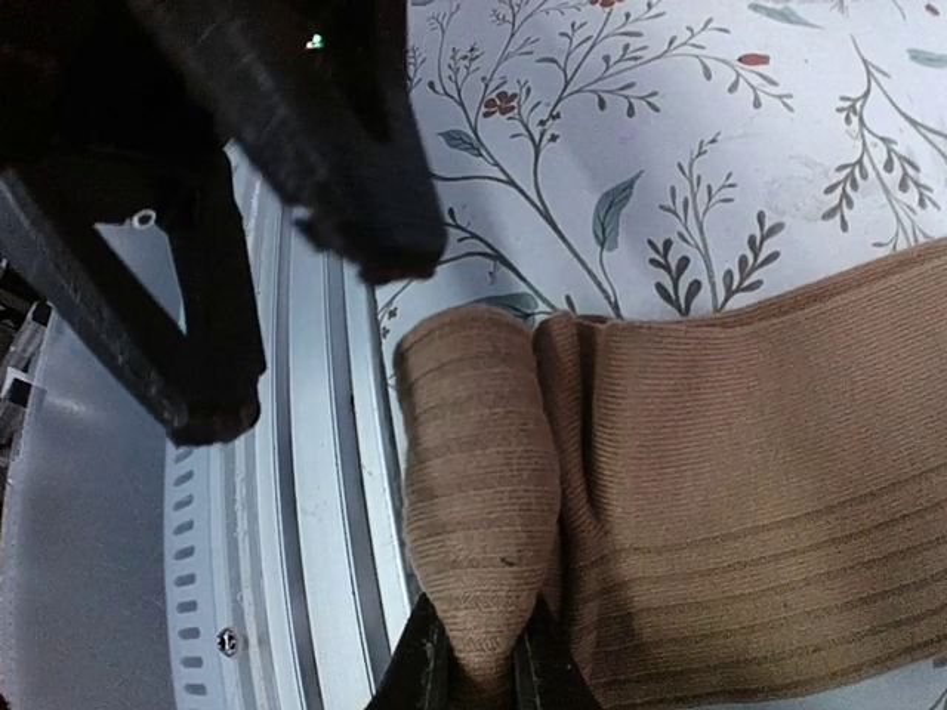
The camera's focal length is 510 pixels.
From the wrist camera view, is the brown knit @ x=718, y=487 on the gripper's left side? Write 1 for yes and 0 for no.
0
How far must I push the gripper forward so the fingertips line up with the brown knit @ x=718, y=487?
~8mm
